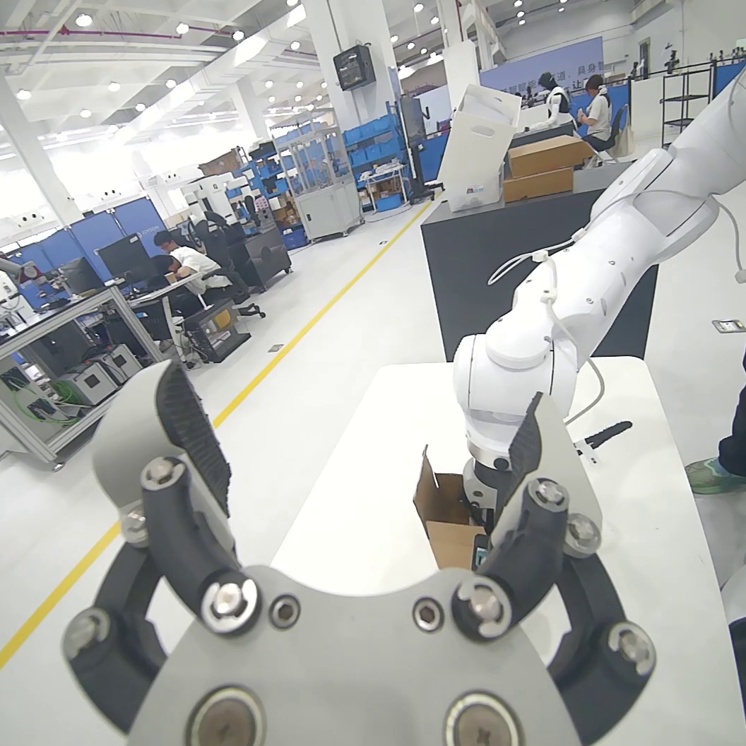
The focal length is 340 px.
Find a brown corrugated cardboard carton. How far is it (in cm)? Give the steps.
Pixel: (563, 151)
Endpoints: (510, 164), (588, 145)
Size in pixels = sqrt((588 - 510)^2 + (164 - 145)^2) = 80 px
Actual size ≈ 22.8 cm
Distance from the camera = focal length * actual size / size in pixels = 340 * 22.8 / 80 = 96.9 cm
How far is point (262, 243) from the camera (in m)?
4.539
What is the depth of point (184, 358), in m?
3.101
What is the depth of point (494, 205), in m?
1.167
